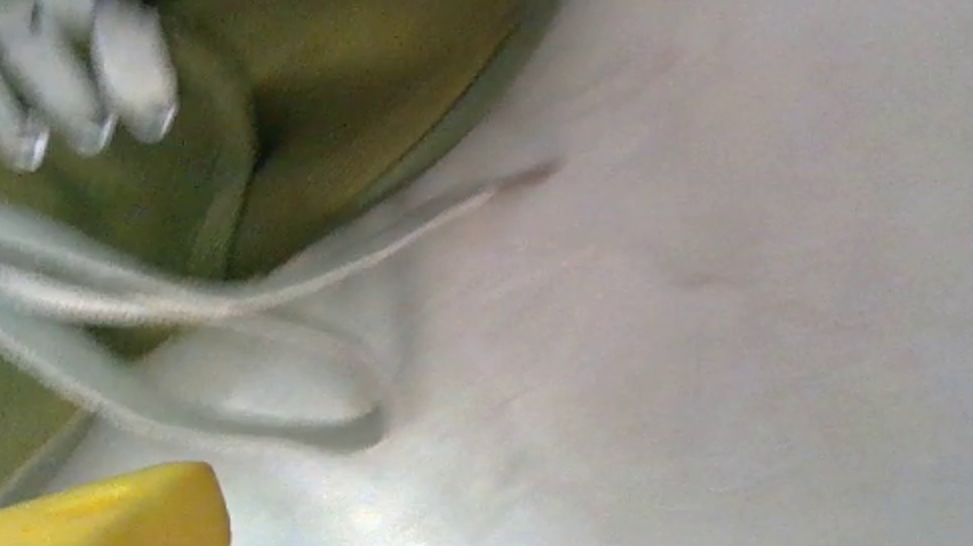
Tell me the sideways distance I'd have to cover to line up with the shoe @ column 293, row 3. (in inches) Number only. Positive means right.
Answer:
-2.6
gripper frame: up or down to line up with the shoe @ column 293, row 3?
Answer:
up
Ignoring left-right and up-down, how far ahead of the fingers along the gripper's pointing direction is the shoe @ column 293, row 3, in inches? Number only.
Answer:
3.9
